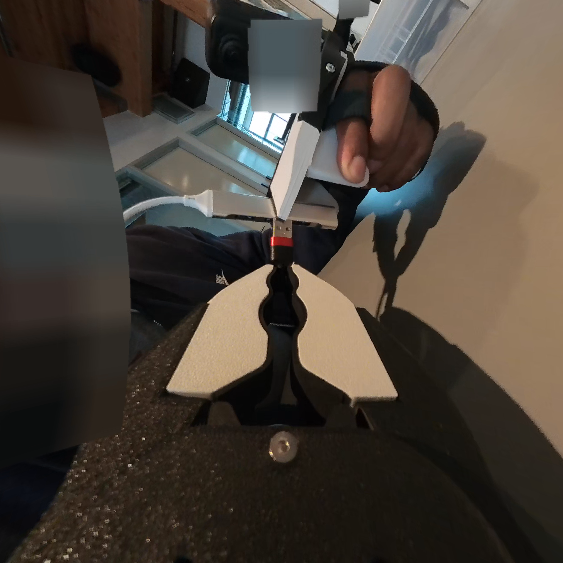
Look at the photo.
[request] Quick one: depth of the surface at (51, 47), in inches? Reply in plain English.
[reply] The surface at (51, 47) is at a depth of 87.3 inches.
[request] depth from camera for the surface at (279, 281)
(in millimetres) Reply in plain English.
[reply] The distance between the lens and the surface at (279, 281) is 141 millimetres.
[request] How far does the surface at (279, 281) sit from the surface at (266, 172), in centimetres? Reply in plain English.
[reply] The distance from the surface at (266, 172) to the surface at (279, 281) is 392.5 centimetres.
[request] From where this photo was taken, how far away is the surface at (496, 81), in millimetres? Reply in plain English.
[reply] Along the camera's viewing axis, the surface at (496, 81) is 182 millimetres out.
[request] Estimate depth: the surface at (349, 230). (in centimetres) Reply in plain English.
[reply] The camera is separated from the surface at (349, 230) by 33.6 centimetres.
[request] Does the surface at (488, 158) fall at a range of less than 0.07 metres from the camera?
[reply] no
